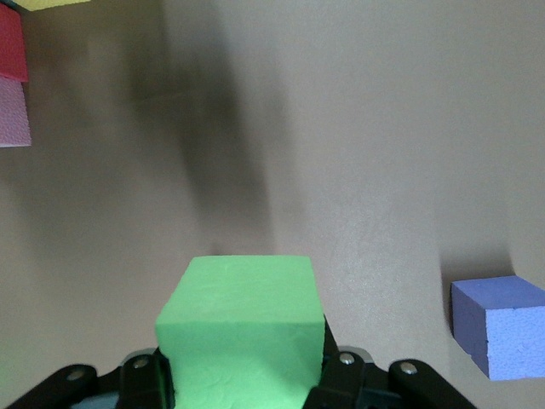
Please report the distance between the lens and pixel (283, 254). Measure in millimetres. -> I'd say 312 mm.
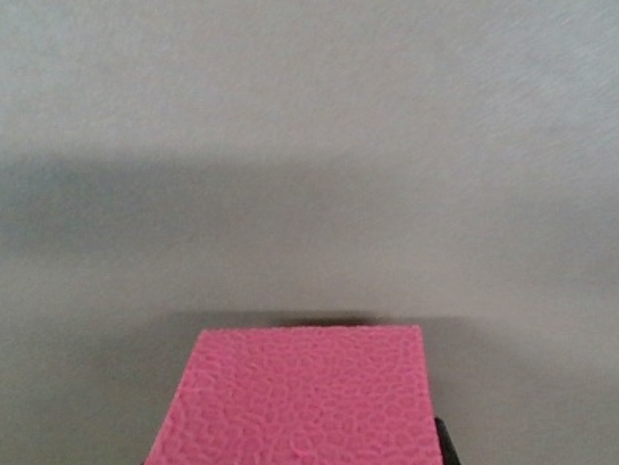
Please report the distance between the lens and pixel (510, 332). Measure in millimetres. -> I'd say 190 mm.
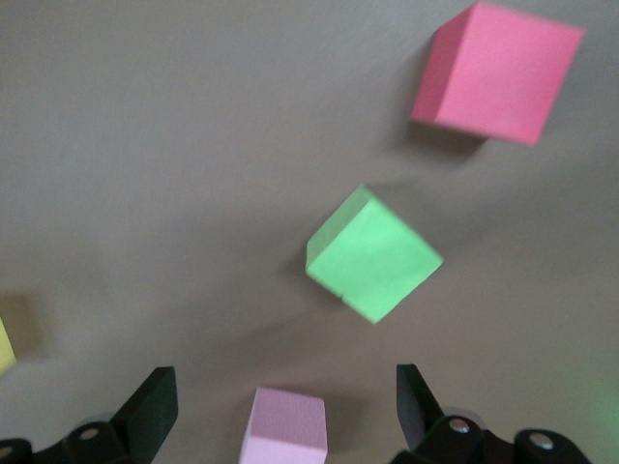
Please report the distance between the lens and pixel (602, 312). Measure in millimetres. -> I'd say 301 mm.
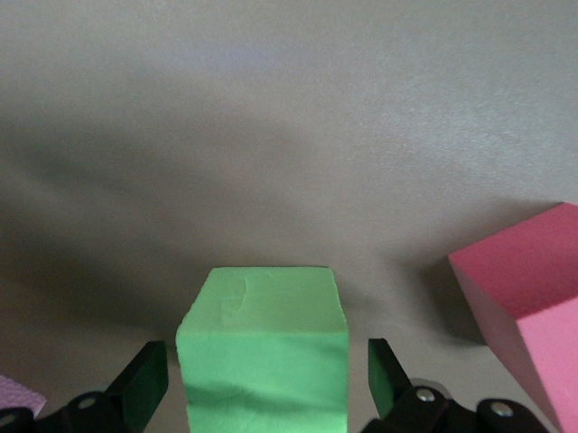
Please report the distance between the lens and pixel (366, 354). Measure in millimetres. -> I'd say 186 mm.
